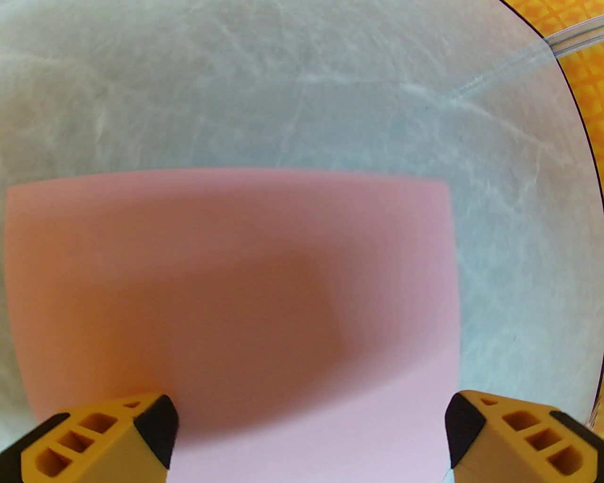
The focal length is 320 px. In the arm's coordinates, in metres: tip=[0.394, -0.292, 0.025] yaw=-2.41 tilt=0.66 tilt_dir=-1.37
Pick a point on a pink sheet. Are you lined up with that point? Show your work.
Pink sheet: pixel (290, 304)
Spot straight below the gripper: (268, 384)
Offset right in the image: about 0.008 m
Offset up in the image: about 0.029 m
Image right, in the arm's axes = (cos(yaw), sin(yaw)) = (cos(-2.41), sin(-2.41)) = (-0.744, -0.668)
Image up, in the arm's axes = (-sin(yaw), cos(yaw)) = (0.668, -0.744)
Move = offset right * image right + offset up * image up = 0.008 * (-0.744, -0.668) + 0.029 * (0.668, -0.744) = (0.013, -0.027) m
Target = tip + move = (0.394, -0.292) + (0.013, -0.027) = (0.407, -0.319) m
Distance to move = sqrt(0.013^2 + (-0.027)^2) = 0.030 m
Lined up (within 0.02 m)? 0.030 >= 0.02, so no
